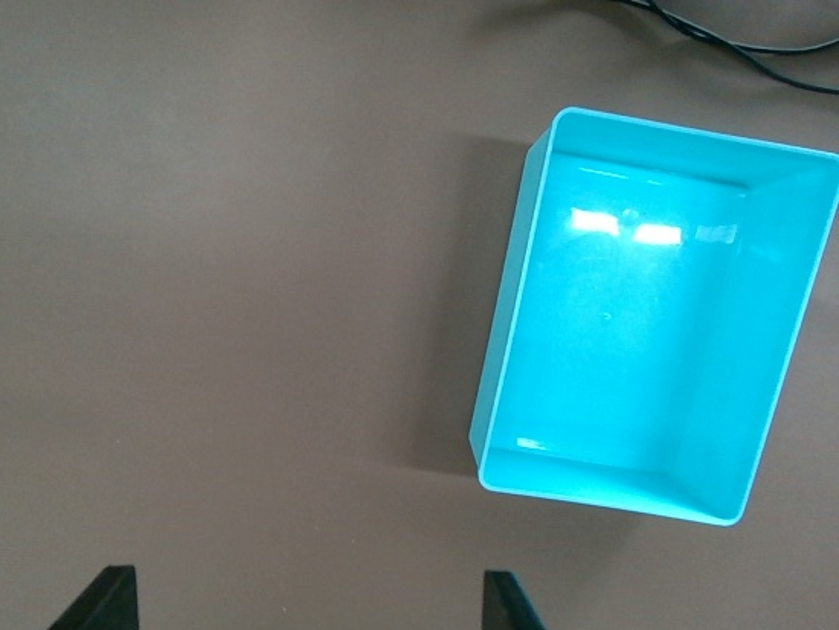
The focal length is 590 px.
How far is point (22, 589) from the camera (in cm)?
64.3
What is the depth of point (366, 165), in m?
0.56
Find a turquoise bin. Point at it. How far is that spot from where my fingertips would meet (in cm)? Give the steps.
Where the fingertips would meet: pixel (315, 583), depth ≈ 16.4 cm
Turquoise bin: pixel (667, 243), depth ≈ 57.5 cm
Forward = object depth - fingertip depth = 57.5 - 16.4 = 41.1 cm
Right of the fingertips ≈ 31.7 cm
Down from the fingertips ≈ -18.2 cm
Straight-line distance = √(forward² + right² + down²) = √(41.1² + 31.7² + (-18.2)²) = 55.0 cm
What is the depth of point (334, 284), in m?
0.58
